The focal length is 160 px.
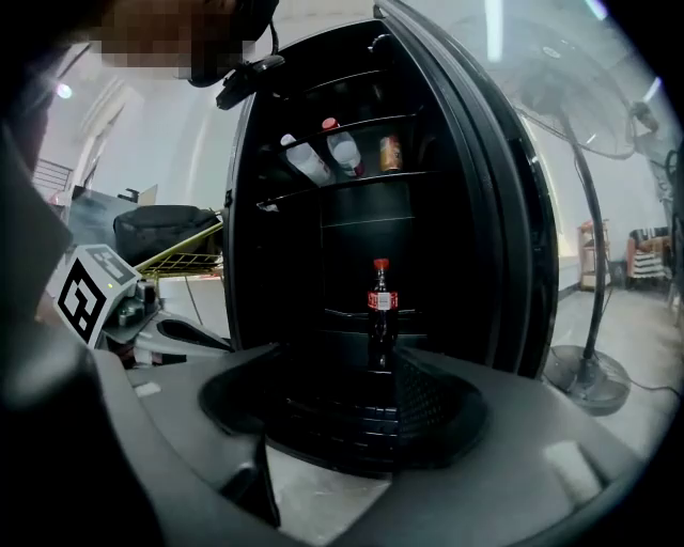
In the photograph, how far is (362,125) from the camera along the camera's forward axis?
0.766 ft

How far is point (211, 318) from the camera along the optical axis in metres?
0.671

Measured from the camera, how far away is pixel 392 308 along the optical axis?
0.279 m

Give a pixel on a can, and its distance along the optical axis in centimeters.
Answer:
(390, 153), 37.4 centimeters

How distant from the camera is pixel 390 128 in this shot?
39.2cm

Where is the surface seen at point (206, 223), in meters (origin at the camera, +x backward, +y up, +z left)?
(-0.408, 0.139, 0.409)

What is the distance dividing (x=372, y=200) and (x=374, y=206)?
0.022m

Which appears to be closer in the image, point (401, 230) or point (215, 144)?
point (401, 230)

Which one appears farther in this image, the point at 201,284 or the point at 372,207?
the point at 201,284

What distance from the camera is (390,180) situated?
194 mm

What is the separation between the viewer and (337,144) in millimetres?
312

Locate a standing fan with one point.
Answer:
[587,375]

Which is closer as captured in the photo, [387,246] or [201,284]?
[387,246]

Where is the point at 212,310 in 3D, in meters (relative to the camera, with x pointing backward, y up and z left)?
(-0.671, -0.208, 0.632)

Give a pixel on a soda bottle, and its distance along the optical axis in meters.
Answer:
[382,311], 0.281 meters

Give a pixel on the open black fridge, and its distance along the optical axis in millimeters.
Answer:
(322,236), 508 millimeters

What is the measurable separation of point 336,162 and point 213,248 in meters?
0.449

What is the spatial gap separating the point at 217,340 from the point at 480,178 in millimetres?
334

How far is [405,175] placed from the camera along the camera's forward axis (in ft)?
0.606

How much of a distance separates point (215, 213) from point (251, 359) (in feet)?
1.968

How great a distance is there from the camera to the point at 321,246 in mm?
506
